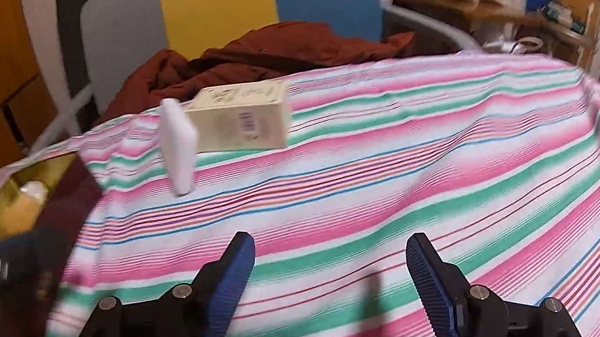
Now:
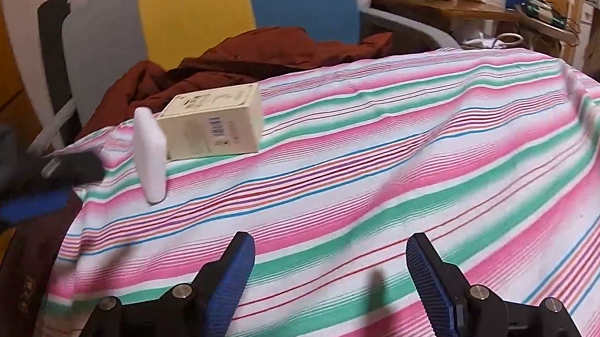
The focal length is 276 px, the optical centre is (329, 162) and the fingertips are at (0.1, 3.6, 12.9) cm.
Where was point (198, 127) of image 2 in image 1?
[228, 121]
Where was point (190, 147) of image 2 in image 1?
[220, 140]
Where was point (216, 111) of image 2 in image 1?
[247, 107]
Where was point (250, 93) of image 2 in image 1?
[280, 89]
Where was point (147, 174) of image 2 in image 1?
[176, 165]
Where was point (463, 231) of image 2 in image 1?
[479, 237]
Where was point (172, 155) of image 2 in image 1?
[201, 147]
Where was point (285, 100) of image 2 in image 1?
[312, 97]
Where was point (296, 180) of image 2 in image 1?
[325, 179]
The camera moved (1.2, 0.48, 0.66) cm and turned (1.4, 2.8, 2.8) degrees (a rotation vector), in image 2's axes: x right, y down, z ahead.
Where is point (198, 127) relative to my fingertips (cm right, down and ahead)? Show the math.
Same point in image 1: (228, 121)
Lens distortion: too large to triangulate
Depth by eye: about 22.4 cm
Right of the camera: about -11.7 cm
Down from the camera: about -3.1 cm
From the fingertips = (right, down, depth) - fingertips = (-11.7, -3.1, 22.4) - (0.1, 3.6, 12.9) = (-11.8, -6.7, 9.5) cm
Between the fingers? no
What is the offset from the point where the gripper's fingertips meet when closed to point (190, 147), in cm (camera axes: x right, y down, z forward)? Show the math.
Same point in image 1: (220, 140)
Lens distortion: too large to triangulate
Depth by eye: about 23.6 cm
Right of the camera: about -13.0 cm
Down from the camera: about -1.5 cm
From the fingertips = (right, down, depth) - fingertips = (-13.0, -1.5, 23.6) - (0.1, 3.6, 12.9) = (-13.1, -5.1, 10.7) cm
Between the fingers? no
